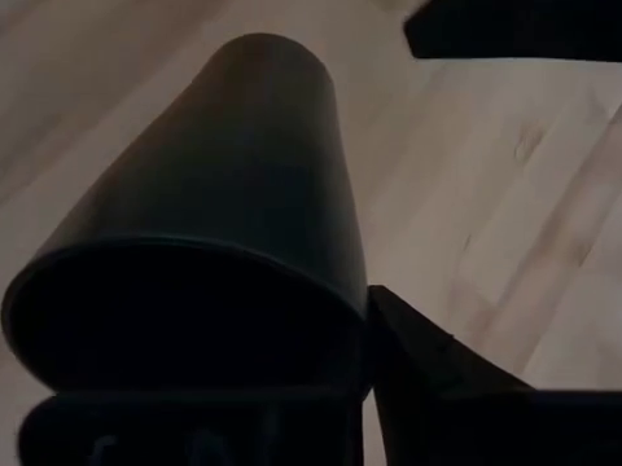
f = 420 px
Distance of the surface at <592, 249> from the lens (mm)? 308 millimetres
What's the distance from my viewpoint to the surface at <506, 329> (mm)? 274 millimetres
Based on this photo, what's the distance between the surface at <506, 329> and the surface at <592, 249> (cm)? 10.5 centimetres
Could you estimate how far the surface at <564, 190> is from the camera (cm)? 29.6 centimetres
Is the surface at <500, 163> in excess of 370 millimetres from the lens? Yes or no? no
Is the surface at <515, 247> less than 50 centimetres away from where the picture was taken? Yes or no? yes
